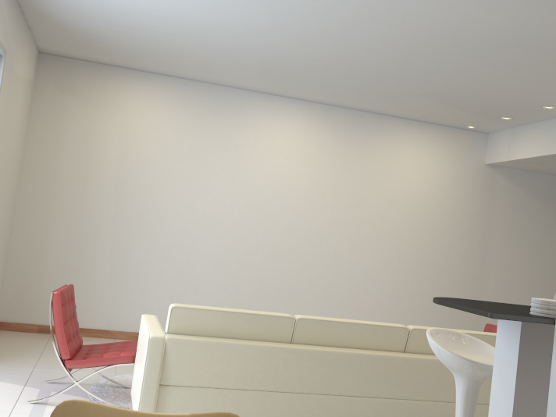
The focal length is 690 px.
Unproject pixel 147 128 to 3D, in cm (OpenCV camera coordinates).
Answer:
(-155, -96, 835)

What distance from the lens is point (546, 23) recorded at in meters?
4.95

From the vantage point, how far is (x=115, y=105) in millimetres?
8271

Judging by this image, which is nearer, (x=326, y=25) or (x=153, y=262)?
(x=326, y=25)

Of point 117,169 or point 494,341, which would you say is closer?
point 494,341

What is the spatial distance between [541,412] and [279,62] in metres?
4.89

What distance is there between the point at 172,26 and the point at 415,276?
15.4 ft

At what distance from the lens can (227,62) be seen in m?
7.38

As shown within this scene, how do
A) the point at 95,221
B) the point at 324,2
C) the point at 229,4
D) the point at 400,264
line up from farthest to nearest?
the point at 400,264, the point at 95,221, the point at 229,4, the point at 324,2

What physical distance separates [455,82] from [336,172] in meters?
2.36

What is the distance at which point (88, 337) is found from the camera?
8.11m

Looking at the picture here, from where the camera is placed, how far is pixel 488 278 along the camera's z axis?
938 centimetres

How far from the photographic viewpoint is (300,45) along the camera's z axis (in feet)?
21.0

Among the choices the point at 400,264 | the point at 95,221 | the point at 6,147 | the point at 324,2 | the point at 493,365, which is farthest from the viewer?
the point at 400,264

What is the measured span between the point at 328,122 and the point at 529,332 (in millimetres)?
6097

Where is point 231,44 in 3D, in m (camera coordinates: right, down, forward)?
(-0.45, -1.58, 6.66)

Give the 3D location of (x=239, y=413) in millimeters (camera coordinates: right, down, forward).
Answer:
(-236, 1260, 4301)

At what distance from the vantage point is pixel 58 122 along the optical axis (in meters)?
8.12

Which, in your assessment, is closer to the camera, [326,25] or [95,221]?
[326,25]

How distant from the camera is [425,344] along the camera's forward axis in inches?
181

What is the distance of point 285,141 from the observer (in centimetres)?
874

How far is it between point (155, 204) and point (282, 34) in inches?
121

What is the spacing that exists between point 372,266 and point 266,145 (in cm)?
209
